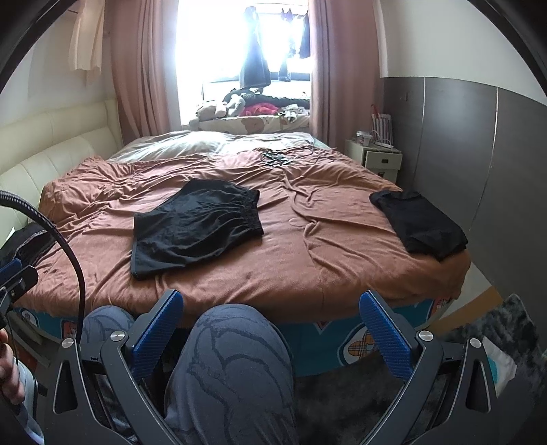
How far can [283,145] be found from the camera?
4.312 ft

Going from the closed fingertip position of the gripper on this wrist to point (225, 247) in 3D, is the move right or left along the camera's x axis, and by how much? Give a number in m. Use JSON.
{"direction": "left", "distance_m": 0.096}

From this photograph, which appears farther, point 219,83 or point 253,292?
point 219,83

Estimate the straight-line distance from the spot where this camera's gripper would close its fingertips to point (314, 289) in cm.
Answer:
26.1

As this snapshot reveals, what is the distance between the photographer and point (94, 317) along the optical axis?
24.5 centimetres

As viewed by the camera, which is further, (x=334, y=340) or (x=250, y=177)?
(x=250, y=177)

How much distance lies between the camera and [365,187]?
2.544 feet

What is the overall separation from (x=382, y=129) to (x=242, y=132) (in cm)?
126.5

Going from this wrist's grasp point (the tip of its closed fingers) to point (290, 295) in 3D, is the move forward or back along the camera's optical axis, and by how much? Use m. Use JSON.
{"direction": "forward", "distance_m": 0.231}

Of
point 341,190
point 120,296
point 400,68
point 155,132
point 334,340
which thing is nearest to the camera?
point 120,296

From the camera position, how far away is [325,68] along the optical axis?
4.634 ft

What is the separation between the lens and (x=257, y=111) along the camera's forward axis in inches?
71.79

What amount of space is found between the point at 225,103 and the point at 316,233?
1.934 metres

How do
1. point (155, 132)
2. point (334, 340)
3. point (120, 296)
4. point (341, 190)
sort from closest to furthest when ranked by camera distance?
point (120, 296), point (334, 340), point (341, 190), point (155, 132)

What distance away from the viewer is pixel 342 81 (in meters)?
1.486

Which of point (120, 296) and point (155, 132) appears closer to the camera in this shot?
point (120, 296)

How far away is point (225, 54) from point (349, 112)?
5.085 feet

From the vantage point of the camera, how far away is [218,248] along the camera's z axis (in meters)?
0.452

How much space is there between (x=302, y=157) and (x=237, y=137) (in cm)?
85.6

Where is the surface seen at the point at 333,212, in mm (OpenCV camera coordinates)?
(183, -52, 602)

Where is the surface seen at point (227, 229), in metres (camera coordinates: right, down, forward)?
(-0.097, -0.003, 0.491)

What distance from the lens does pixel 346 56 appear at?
52.95 inches

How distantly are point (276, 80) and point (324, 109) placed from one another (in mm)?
868

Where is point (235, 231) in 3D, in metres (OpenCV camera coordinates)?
(-0.078, 0.003, 0.483)

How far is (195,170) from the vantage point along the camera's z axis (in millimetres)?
977

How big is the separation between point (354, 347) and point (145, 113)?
226.0cm

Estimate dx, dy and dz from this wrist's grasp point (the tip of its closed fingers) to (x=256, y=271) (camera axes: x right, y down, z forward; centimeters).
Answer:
(-2.6, 4.2, 27.5)
